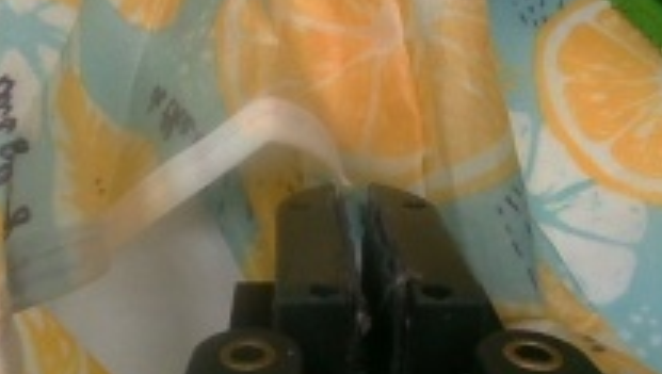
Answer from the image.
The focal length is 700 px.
the orange-print bag @ (356, 27) depth estimate: 9.9 cm.
depth at pixel (94, 218): 9.5 cm.
pixel (196, 7) depth value: 10.6 cm.
camera range to pixel (183, 337): 9.5 cm.
pixel (346, 126) distance to camera: 9.9 cm.
pixel (116, 324) distance from lens: 9.4 cm.
